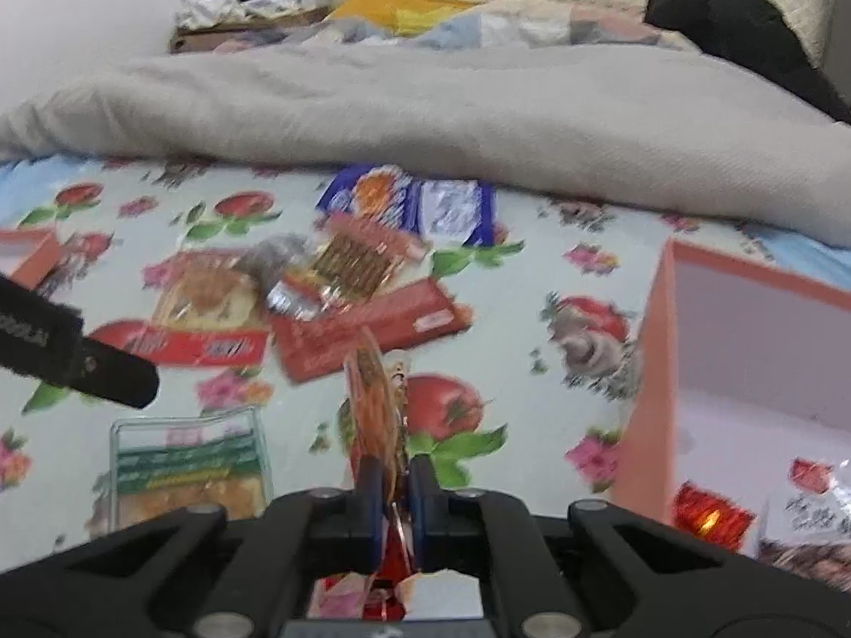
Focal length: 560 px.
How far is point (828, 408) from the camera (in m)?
0.337
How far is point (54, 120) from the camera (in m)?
0.708
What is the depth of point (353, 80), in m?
0.743
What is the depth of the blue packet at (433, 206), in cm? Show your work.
Real size ≈ 17.8 cm
Opposite edges: (327, 187), (494, 218)
Size in pixels = √((494 - 327)² + (218 - 187)²) = 170 px
Depth = focal length · real size / size in pixels = 560 · 17.8 / 170 = 58.6 cm
